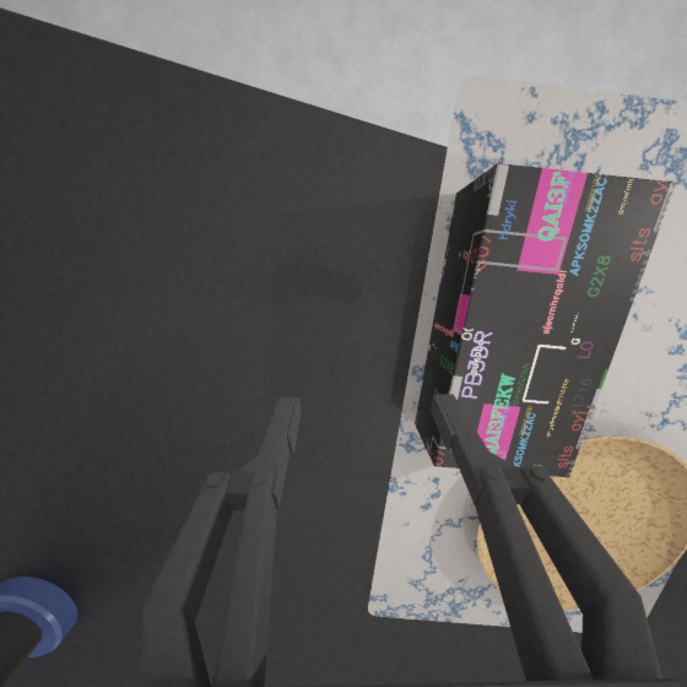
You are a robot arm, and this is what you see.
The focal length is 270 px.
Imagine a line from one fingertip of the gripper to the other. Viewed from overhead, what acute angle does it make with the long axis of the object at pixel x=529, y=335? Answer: 83°
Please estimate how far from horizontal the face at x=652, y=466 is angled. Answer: 21°
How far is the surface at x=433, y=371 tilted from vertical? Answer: 0°
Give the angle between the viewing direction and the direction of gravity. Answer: 15°
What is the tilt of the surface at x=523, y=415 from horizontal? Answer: 0°
